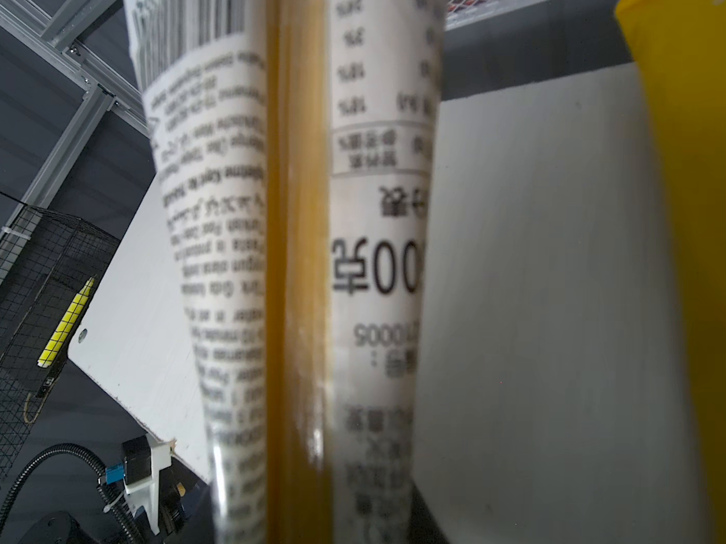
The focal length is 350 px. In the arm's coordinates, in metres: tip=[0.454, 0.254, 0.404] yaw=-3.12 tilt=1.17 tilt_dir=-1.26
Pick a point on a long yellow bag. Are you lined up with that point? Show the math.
Long yellow bag: pixel (722, 22)
Spot straight below the gripper: (385, 459)
Offset right in the picture ≈ 0.123 m
Offset up in the picture ≈ 0.084 m
Picture right, in the arm's axes = (cos(yaw), sin(yaw)) = (cos(-3.12), sin(-3.12)) = (-1.000, -0.022)
Picture up, in the arm's axes = (-sin(yaw), cos(yaw)) = (0.022, -1.000)
Move = offset right × picture right + offset up × picture up = 0.123 × (-1.000, -0.022) + 0.084 × (0.022, -1.000) = (-0.121, -0.087) m
New position = tip + move = (0.454, 0.254) + (-0.121, -0.087) = (0.333, 0.167) m
Length of the move = √((-0.121)² + (-0.087)²) = 0.149 m
Lined up (within 0.02 m)? 0.149 ≥ 0.02, so no
